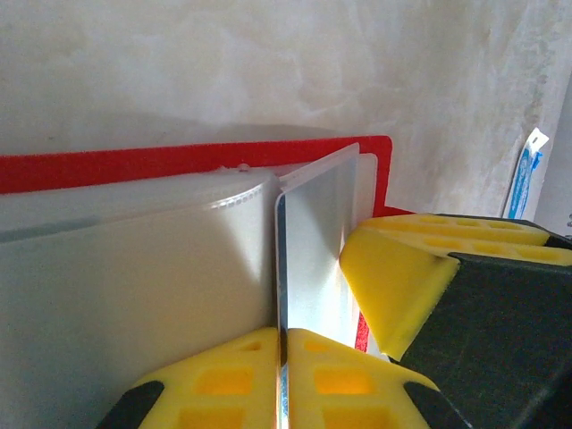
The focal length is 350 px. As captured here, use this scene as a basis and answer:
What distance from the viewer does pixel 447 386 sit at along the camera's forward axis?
0.091 meters

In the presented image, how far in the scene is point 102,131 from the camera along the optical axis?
0.210 feet

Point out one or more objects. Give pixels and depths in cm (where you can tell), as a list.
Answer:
- red cover (135, 165): 6.7 cm
- thin upright clear pocket leaf (313, 241)

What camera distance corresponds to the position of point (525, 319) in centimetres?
8.2

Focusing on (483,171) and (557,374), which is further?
(483,171)

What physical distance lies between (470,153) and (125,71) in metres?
0.220

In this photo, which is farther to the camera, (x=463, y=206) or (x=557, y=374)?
(x=463, y=206)

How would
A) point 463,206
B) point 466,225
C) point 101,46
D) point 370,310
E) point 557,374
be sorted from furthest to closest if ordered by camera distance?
point 463,206
point 466,225
point 370,310
point 557,374
point 101,46

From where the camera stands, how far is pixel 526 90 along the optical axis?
0.301m

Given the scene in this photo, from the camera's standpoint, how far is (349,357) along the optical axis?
0.241 feet

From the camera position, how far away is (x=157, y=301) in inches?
2.50

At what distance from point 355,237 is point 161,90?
7.5 cm

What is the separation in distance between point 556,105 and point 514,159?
0.617 ft

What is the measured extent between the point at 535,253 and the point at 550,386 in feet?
0.111

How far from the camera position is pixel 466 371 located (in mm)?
89

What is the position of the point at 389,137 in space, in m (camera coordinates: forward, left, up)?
(0.139, -0.043, 0.032)

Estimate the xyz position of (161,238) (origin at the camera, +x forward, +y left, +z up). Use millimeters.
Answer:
(62, 21, -4)

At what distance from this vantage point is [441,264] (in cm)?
8.8
